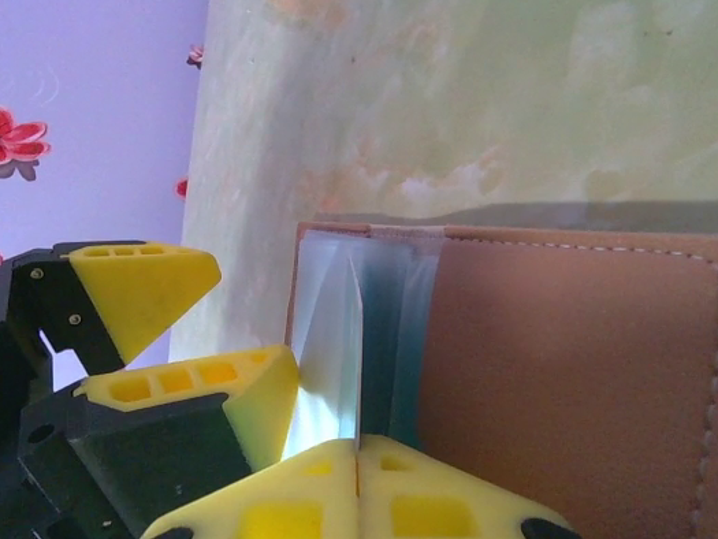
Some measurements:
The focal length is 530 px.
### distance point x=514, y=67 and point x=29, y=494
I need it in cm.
About 15.7 centimeters, straight-line.

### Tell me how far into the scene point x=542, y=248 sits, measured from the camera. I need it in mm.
Point x=542, y=248 sits about 83 millimeters away.

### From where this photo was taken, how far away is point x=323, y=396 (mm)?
Its depth is about 152 millimeters.

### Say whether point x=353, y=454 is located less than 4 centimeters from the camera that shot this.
no

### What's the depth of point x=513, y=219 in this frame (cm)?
Point x=513, y=219 sits about 10.2 centimeters away.

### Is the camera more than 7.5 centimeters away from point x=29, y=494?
yes

